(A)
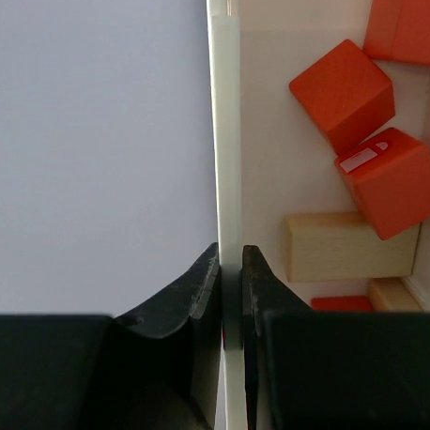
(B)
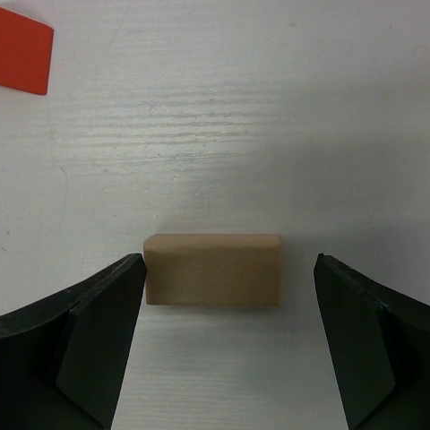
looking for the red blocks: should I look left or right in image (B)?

Left

